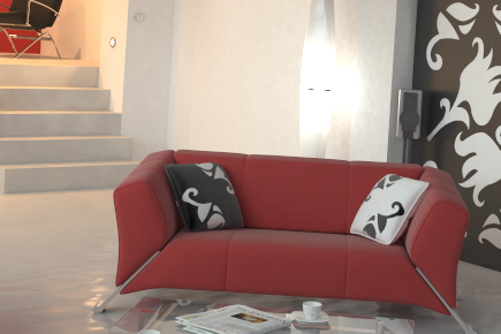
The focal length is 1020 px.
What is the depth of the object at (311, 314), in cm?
418.1
